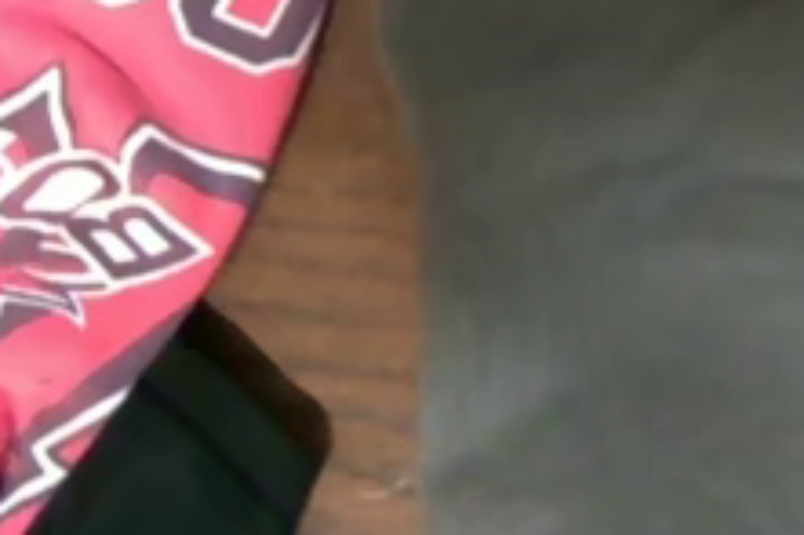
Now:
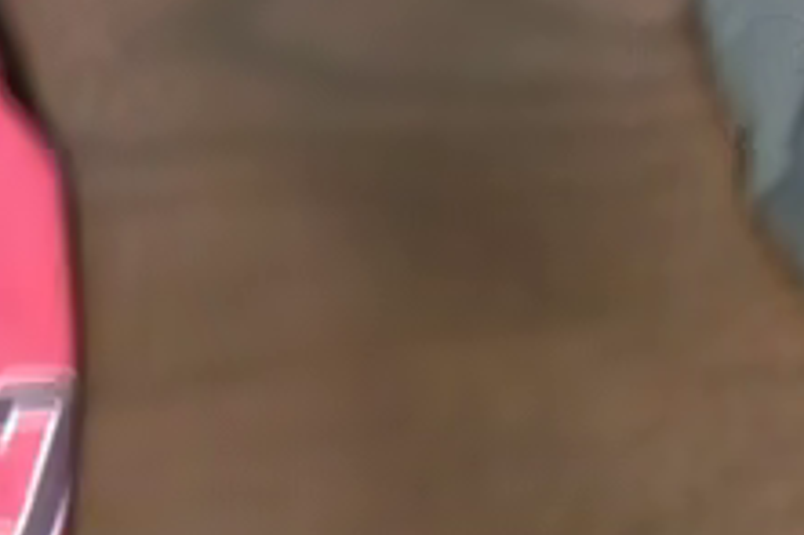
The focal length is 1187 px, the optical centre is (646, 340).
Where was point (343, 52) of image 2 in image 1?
out of view
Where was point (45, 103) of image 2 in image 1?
out of view
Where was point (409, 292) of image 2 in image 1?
out of view
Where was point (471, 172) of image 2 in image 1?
out of view
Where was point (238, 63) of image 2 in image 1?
out of view
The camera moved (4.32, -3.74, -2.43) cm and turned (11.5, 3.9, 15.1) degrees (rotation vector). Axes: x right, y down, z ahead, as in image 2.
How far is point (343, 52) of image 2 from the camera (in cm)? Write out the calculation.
Match in image 1: out of view, so can't triangulate
Estimated depth ≈ 34.8 cm
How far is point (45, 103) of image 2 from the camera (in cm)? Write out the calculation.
Match in image 1: out of view, so can't triangulate
Estimated depth ≈ 33.8 cm
